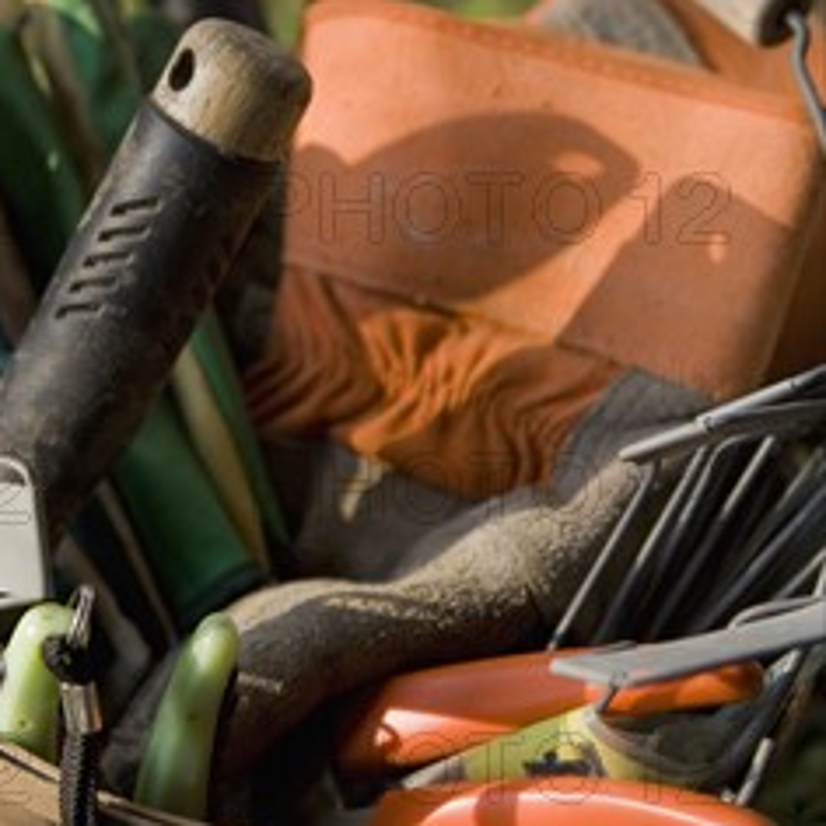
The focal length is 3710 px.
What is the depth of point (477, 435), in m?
0.979
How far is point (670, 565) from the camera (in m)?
0.949
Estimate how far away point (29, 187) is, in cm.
99.0
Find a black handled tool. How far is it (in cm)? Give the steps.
Pixel: (148, 257)
Endpoints: (50, 530), (260, 36)
Size in pixels = √((260 - 50)² + (530 - 36)²) = 537 px
Real size ≈ 13.0 cm
Distance from the camera = focal length × real size / size in pixels = 3710 × 13.0 / 537 = 89.8 cm
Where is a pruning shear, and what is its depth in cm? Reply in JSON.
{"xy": [554, 764], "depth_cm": 88.0}
